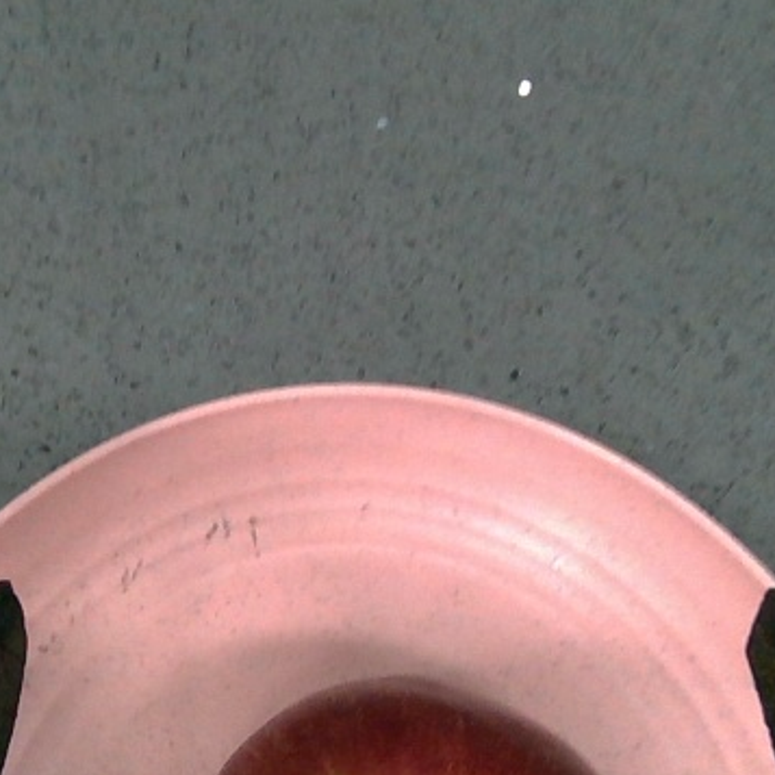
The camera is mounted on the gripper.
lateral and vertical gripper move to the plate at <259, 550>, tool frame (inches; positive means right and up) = (-1, -2)
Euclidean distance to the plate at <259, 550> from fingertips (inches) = 4
